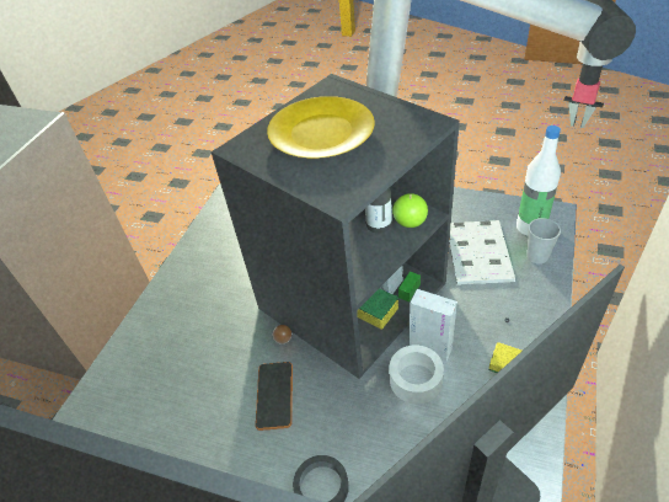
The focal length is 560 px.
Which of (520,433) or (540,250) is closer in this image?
(520,433)

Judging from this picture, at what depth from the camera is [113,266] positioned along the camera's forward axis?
2006mm

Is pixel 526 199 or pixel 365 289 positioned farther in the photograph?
pixel 526 199

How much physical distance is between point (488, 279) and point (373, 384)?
0.387 m

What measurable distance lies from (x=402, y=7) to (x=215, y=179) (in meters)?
1.848

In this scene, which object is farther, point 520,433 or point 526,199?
point 526,199

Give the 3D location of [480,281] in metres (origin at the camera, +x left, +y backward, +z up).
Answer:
(-0.350, -1.331, -0.072)

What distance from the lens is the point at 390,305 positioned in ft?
4.084

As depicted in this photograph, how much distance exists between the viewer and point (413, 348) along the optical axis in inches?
46.01

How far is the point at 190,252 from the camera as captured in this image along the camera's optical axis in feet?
4.908

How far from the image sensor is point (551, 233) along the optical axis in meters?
1.339

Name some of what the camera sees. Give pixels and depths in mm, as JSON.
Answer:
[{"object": "bottle", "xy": [540, 182], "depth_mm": 1301}, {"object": "plate", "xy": [320, 127], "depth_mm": 1029}, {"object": "monitor", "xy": [485, 439], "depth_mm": 783}, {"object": "block", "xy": [408, 287], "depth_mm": 1285}]

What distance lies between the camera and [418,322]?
1.136m

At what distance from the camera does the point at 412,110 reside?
1.049 metres

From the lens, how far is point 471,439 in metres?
0.764

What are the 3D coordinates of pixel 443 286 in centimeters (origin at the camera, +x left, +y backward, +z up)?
(-26.2, -133.7, -8.4)

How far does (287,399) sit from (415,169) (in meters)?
0.546

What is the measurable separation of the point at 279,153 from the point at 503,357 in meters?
0.622
